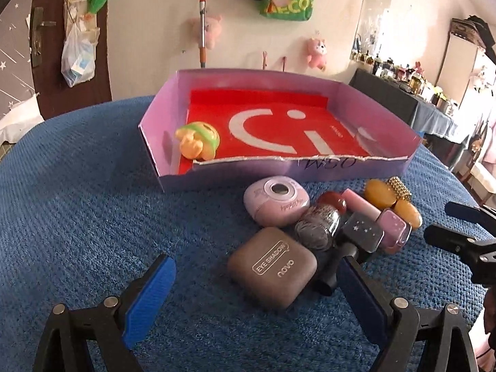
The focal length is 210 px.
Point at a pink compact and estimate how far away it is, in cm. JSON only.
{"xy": [276, 202], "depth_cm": 15.5}
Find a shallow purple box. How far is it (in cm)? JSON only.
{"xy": [384, 136], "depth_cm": 27.4}
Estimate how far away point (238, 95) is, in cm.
32.8
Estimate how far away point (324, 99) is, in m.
0.359
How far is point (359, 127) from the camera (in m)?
0.328
